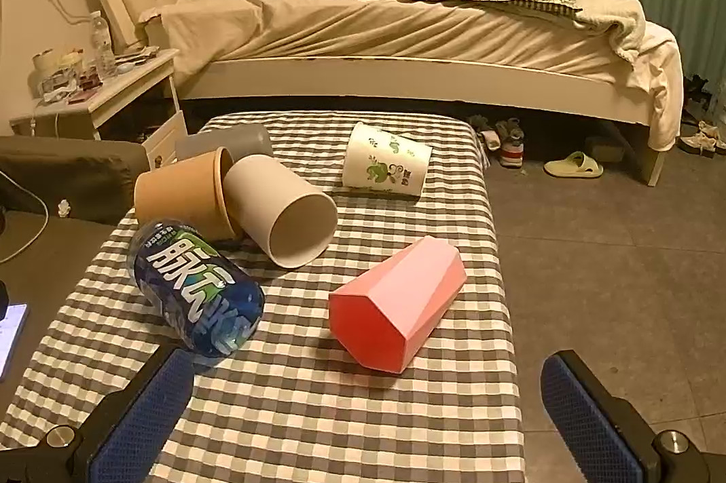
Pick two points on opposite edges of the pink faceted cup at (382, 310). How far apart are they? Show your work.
Actual size ≈ 10.3 cm
Edges: (351, 356), (434, 238)
Size in pixels = √((434 - 351)² + (356 - 238)²) = 144 px
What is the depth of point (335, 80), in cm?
127.3
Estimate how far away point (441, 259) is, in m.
0.290
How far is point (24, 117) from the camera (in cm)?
86.2
